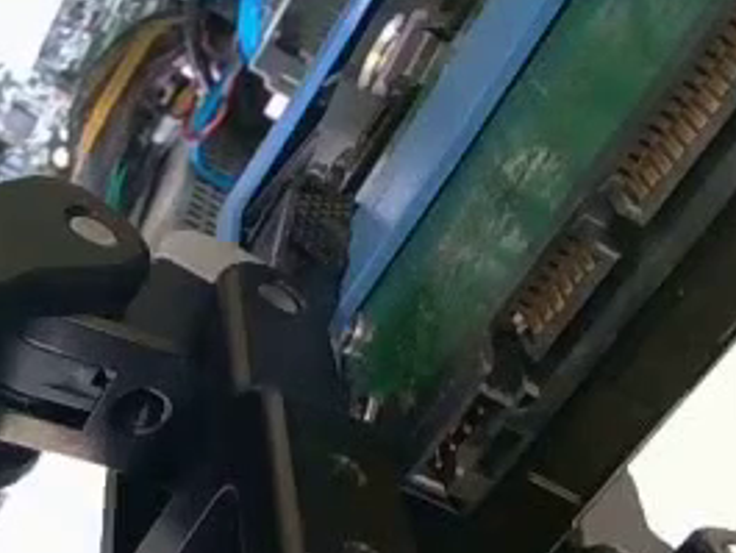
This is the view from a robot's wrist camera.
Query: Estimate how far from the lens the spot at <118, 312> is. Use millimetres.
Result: About 107 millimeters.
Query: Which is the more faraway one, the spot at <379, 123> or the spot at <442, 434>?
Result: The spot at <379, 123>.
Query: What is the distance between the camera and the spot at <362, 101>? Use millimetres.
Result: About 154 millimeters.
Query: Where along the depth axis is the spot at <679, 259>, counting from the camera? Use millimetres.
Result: About 94 millimeters.
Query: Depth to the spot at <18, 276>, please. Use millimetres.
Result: About 95 millimeters.
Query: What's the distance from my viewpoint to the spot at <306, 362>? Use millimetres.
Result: About 107 millimeters.
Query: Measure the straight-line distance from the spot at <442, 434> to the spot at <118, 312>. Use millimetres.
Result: About 34 millimeters.
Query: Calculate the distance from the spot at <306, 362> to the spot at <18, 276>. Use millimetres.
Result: About 29 millimeters.
